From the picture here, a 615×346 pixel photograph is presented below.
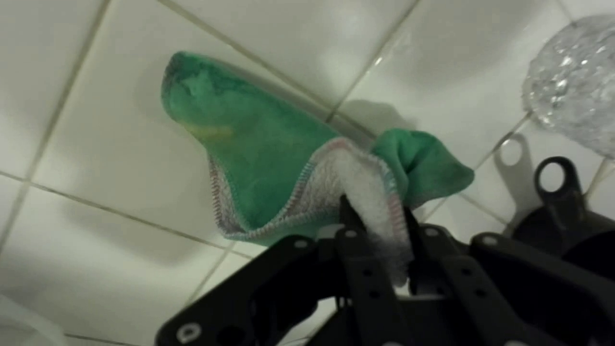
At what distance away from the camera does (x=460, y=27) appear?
180mm

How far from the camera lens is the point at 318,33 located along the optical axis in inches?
6.57

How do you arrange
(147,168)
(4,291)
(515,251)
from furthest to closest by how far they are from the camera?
1. (4,291)
2. (147,168)
3. (515,251)

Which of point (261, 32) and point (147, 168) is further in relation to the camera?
point (147, 168)

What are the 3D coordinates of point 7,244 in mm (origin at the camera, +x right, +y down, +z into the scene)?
(-164, 38, 191)

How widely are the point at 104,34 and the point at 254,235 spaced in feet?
0.353

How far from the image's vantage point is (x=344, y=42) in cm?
17.2

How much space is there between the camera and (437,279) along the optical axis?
10.2 cm

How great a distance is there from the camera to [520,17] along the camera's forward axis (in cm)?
18.4

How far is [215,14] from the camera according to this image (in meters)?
0.153

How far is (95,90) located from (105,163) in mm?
38

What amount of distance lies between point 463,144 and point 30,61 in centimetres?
22.9

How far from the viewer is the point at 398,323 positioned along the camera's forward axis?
0.250ft

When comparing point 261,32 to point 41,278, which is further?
point 41,278

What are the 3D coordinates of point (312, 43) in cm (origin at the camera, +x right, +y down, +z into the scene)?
(0.1, -6.3, 16.8)

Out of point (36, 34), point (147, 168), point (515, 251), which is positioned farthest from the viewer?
point (147, 168)

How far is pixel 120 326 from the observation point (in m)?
0.245

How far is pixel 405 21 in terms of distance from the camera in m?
0.173

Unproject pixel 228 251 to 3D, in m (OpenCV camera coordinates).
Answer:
(-0.053, 0.049, 0.229)

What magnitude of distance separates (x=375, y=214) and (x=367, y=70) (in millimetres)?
86

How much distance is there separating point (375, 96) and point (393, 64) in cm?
1.9

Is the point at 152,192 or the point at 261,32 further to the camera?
the point at 152,192

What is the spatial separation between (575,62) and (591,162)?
10.2 cm
